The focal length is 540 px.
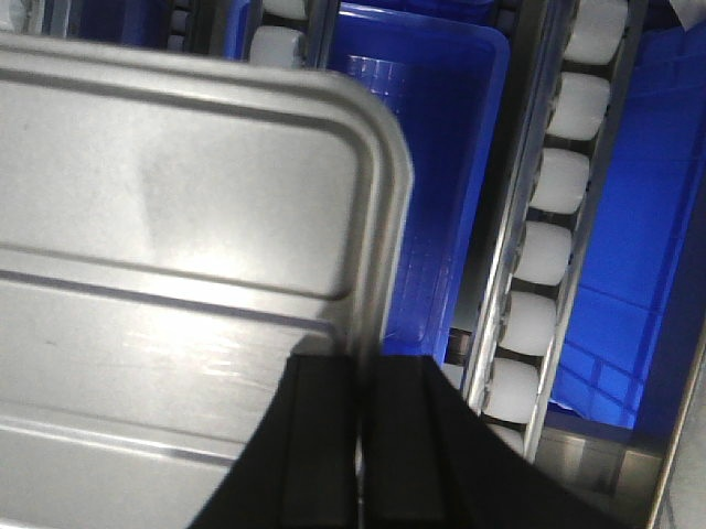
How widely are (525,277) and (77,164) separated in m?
0.21

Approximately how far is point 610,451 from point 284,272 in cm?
27.0

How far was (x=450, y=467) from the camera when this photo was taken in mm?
77

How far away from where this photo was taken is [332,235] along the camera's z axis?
0.401 ft

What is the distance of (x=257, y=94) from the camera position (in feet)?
0.37

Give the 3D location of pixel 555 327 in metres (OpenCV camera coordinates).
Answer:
(0.100, 0.041, 0.271)

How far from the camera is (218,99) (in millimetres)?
116

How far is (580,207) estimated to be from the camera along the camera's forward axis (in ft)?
0.88

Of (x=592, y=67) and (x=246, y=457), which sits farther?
(x=592, y=67)

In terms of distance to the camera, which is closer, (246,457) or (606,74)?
(246,457)

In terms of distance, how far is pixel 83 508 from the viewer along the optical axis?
0.491 ft

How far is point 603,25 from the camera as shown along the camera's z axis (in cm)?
26.1

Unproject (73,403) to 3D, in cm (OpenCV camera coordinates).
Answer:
(-7.2, 4.1, 14.0)

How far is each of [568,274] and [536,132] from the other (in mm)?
72

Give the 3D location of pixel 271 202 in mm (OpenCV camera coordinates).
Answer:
(-18, -10, 121)

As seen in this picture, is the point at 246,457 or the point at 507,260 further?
the point at 507,260

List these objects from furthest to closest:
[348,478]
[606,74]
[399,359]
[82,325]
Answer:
[606,74]
[82,325]
[399,359]
[348,478]

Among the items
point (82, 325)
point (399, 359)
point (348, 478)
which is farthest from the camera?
point (82, 325)

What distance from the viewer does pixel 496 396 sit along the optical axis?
0.27 meters

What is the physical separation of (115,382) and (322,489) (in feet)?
0.27

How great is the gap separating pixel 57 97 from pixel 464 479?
112 millimetres

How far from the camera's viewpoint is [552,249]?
26.7 cm

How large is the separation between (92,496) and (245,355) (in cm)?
6.3
